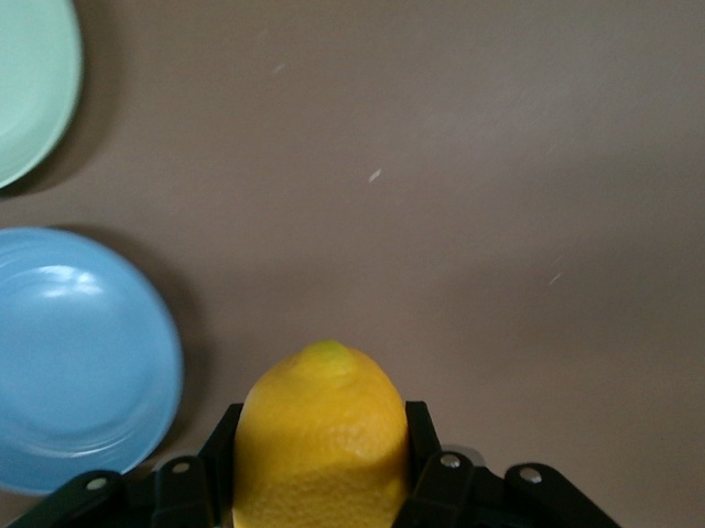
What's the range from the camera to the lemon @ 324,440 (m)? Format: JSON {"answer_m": 0.114}
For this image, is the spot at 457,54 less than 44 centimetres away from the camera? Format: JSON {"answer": true}
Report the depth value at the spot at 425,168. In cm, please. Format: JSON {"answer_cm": 31.0}
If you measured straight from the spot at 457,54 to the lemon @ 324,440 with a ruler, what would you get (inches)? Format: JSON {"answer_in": 11.0}
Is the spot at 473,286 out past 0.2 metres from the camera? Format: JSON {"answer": true}
